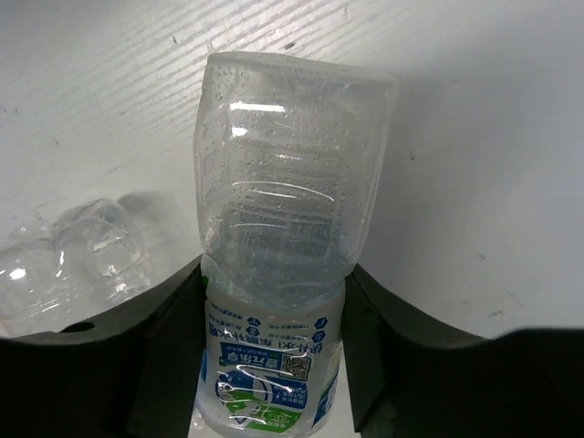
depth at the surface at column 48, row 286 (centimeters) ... 21.1
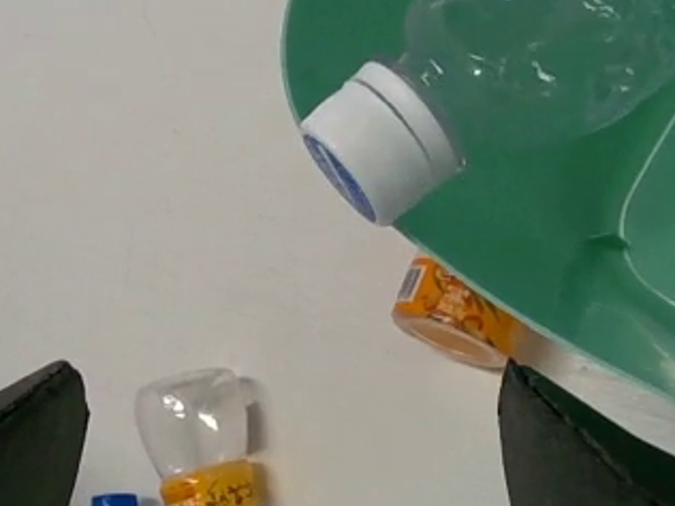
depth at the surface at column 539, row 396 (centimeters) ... 12.3
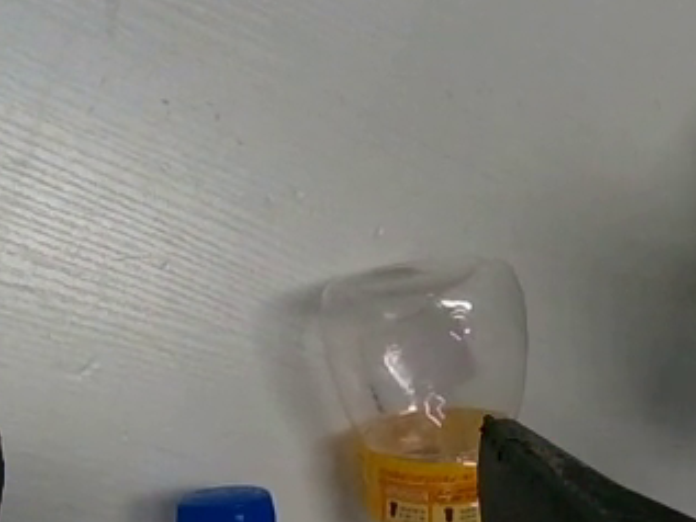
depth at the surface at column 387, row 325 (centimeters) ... 28.1
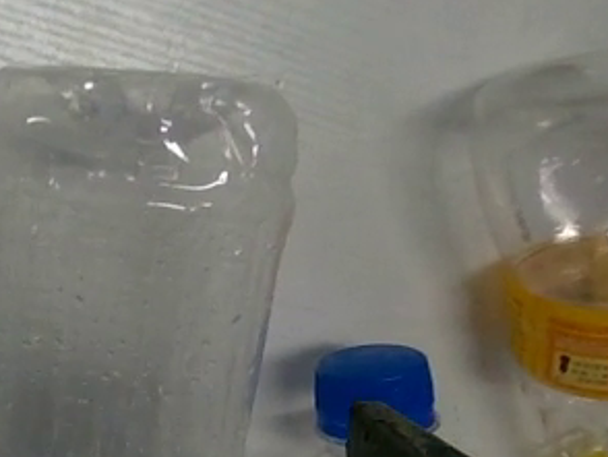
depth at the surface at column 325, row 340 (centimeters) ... 24.3
